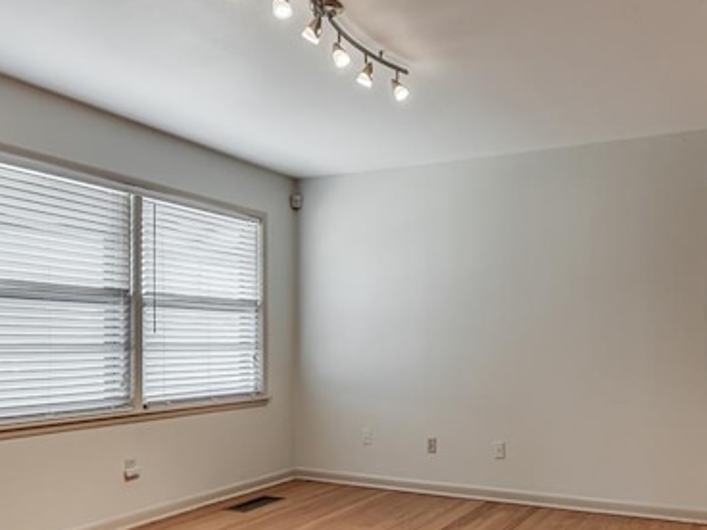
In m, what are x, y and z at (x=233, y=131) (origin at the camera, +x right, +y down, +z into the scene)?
(-0.73, -0.82, 4.33)

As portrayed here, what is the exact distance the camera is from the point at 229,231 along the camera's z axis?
4.95m

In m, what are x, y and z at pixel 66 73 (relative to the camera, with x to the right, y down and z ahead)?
(-1.37, -0.91, 3.53)

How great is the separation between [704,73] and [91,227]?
343 cm

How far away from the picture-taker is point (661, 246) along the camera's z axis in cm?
382

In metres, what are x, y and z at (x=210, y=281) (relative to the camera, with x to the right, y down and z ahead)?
(-0.99, 0.14, 4.76)

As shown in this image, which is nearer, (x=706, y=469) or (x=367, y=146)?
(x=706, y=469)

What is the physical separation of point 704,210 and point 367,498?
3012 millimetres

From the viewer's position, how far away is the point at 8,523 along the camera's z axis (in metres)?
3.42

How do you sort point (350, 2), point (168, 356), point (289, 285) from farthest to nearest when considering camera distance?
1. point (289, 285)
2. point (168, 356)
3. point (350, 2)

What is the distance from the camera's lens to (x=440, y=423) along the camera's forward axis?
458 centimetres

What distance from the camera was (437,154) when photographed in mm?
4610

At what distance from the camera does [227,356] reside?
4.84m

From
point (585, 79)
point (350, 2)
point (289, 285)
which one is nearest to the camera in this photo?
point (350, 2)

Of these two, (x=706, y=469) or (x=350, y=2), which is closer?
(x=350, y=2)

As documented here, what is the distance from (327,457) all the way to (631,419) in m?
2.44

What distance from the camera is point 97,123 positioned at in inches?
159

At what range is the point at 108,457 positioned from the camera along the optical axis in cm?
390

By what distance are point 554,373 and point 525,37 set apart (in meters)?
2.28

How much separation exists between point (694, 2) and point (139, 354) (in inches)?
139

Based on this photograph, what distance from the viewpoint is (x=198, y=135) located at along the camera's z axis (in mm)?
4448

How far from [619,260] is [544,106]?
45.2 inches
